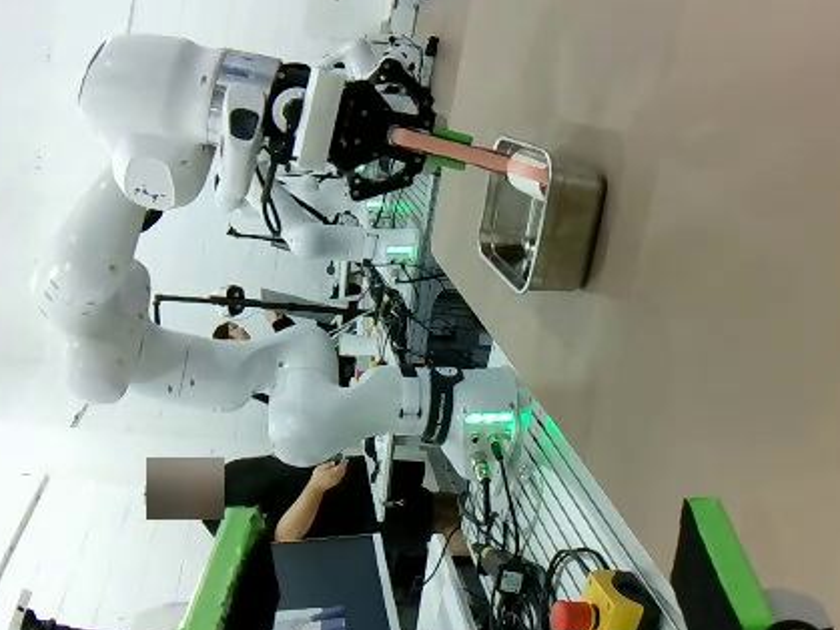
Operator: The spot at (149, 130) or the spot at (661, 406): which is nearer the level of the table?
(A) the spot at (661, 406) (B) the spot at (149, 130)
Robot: (A)
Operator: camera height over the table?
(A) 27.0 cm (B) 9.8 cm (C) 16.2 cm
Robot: (A)
